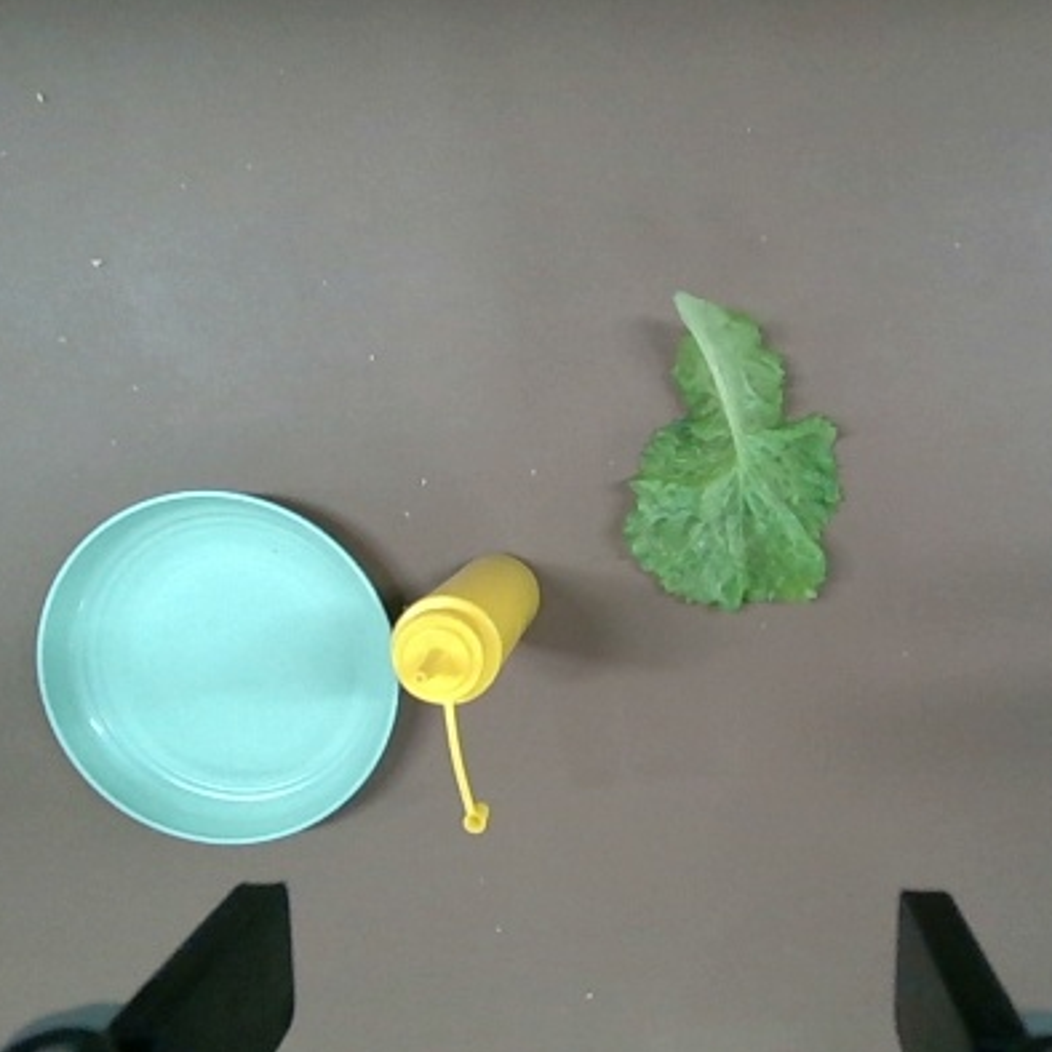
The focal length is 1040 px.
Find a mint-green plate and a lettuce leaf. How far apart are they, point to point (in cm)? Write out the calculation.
Mint-green plate: at (217, 682), depth ≈ 58.0 cm
Lettuce leaf: at (738, 492), depth ≈ 55.1 cm
Difference in the image plane ≈ 31.0 cm
Depth difference = 58.0 - 55.1 = 2.9 cm
Straight-line distance = √(difference in the image plane² + depth difference²) = √(31.0² + 2.9²) = 31.1 cm
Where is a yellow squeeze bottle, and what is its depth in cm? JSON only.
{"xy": [455, 639], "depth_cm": 42.5}
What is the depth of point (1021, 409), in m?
0.56
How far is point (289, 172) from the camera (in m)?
0.55
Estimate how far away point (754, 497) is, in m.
0.55
